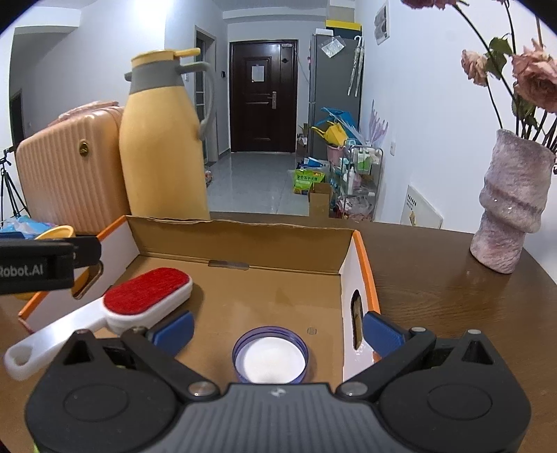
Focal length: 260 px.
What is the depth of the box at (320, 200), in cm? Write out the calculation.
True size ≈ 17.2 cm
Edges: (308, 200), (330, 200)
Apparent size = 330 - 308 = 22 px
Depth = focal length · true size / apparent size = 260 · 17.2 / 22 = 203.3 cm
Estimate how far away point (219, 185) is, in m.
2.95
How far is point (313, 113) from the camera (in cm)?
246.2
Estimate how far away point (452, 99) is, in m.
0.78
